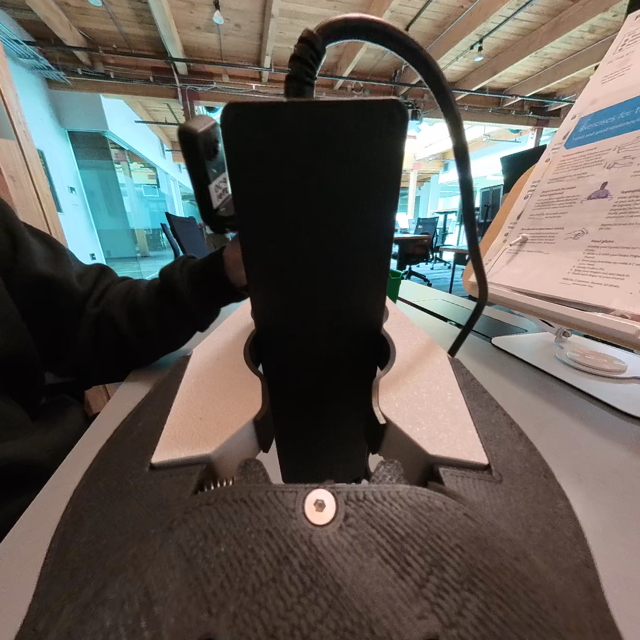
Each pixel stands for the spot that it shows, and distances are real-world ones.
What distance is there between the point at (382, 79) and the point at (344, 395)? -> Roughly 653.4 centimeters.
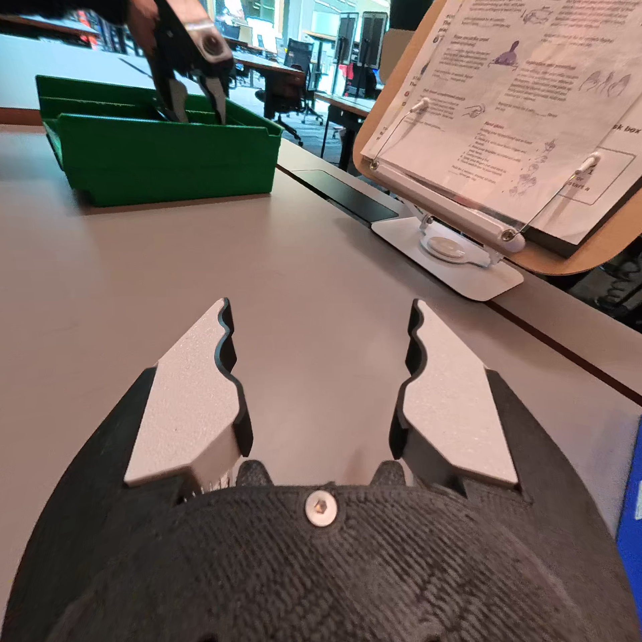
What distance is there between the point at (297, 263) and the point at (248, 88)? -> Roughly 541.2 centimeters.
